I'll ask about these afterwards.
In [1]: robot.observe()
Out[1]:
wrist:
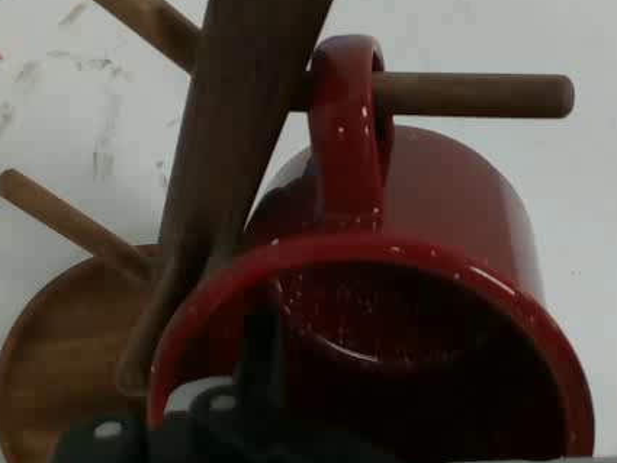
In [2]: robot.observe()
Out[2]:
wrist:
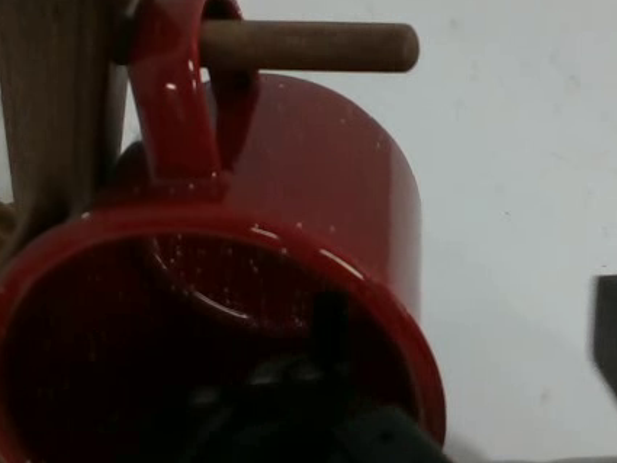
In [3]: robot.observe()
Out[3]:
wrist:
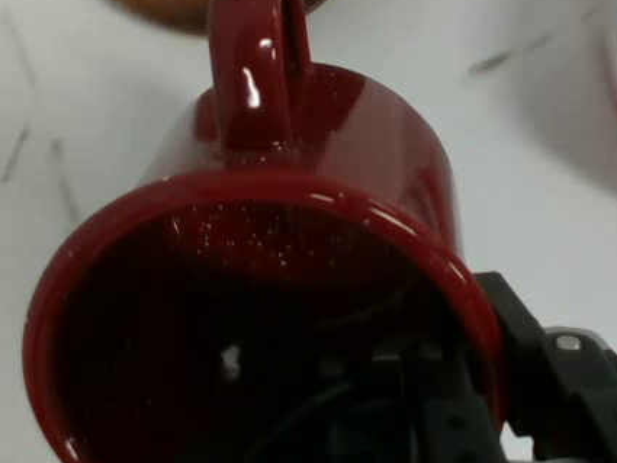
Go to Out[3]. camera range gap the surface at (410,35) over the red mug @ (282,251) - 183mm
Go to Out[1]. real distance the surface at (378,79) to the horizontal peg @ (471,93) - 21mm
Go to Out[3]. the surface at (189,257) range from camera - 225mm
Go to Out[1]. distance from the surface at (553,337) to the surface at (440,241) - 30mm
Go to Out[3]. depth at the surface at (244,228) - 223mm
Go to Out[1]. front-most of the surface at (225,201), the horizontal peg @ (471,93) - The horizontal peg @ (471,93)
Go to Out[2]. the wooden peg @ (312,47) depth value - 169mm
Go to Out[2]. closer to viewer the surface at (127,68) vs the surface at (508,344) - The surface at (127,68)
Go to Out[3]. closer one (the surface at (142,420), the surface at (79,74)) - The surface at (142,420)
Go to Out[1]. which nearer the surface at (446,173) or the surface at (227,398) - The surface at (227,398)
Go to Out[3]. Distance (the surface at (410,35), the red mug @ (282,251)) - 213mm
